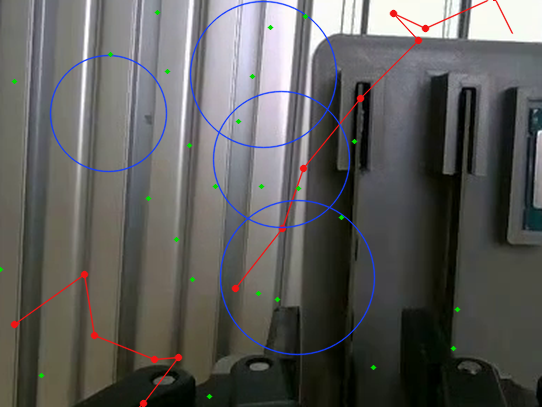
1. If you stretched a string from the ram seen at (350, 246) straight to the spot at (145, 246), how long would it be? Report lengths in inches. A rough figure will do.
3 in
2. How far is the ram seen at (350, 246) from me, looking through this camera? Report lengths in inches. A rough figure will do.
8 in
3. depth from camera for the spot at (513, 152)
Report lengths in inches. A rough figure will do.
8 in
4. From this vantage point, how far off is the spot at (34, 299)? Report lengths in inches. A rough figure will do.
9 in
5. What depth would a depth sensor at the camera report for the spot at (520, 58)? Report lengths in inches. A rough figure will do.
8 in
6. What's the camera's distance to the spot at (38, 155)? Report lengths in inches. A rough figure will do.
9 in
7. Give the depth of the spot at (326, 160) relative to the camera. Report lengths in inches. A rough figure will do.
8 in
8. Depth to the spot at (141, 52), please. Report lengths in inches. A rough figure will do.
8 in
